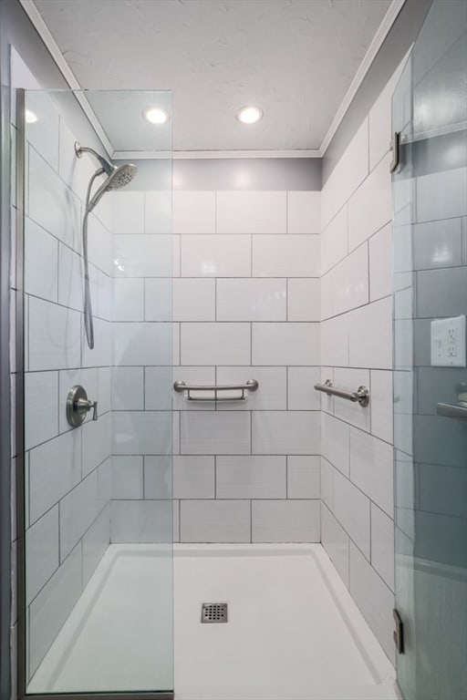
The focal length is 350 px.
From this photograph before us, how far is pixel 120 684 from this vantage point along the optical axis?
3.44 ft

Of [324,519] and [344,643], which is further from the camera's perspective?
[324,519]

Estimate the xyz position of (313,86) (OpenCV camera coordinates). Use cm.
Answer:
(32, -107, 142)

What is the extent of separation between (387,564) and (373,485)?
24cm

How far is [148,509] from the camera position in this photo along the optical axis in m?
1.20

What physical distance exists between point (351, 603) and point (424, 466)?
87 centimetres

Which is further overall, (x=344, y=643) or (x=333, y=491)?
(x=333, y=491)

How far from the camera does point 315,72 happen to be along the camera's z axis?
4.44ft

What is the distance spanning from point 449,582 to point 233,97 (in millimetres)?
1807

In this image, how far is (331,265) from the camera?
5.65ft

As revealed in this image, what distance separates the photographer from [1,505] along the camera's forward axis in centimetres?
100

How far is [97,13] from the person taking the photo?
1105mm

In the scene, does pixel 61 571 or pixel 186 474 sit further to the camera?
pixel 186 474

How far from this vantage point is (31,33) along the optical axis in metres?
1.11

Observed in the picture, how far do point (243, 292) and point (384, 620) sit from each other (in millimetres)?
1472

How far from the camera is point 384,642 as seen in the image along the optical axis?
1.17 meters

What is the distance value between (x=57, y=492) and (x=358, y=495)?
1.11 metres

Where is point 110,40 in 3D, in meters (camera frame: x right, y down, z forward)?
(-0.42, -1.06, 1.20)

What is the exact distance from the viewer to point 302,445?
1.88m

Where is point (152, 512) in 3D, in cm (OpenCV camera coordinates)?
(-28, 56, 120)

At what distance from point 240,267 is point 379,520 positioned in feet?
4.32
